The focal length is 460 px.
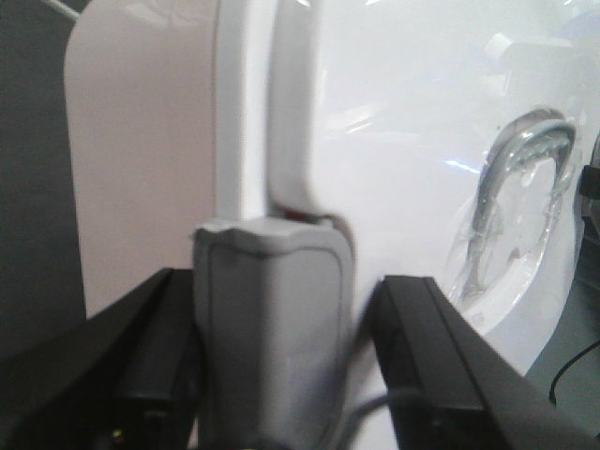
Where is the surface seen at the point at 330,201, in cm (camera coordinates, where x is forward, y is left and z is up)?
(10.2, -0.9, 0.1)

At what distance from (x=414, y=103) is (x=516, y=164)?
0.275 ft

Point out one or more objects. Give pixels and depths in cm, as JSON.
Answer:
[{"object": "white bin", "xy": [142, 169], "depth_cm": 11.9}, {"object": "shiny lid", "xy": [412, 123], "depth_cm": 12.2}]

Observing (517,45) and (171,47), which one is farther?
(517,45)

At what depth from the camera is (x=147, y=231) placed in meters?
0.126

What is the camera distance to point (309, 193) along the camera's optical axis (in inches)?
3.86

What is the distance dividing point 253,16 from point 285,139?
0.079 feet

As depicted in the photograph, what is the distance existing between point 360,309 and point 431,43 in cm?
7.0

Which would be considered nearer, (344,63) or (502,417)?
(502,417)

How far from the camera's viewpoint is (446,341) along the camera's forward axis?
85mm

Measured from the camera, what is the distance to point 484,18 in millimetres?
137

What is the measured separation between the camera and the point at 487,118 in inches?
6.17

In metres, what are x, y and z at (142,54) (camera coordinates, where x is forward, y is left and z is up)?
(0.108, 0.033, 0.034)

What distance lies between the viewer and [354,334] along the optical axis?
0.108m

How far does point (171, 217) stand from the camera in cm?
11.6

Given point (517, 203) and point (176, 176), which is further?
point (517, 203)

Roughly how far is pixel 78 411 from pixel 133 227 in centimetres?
6.8

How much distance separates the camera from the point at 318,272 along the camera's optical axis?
0.303ft
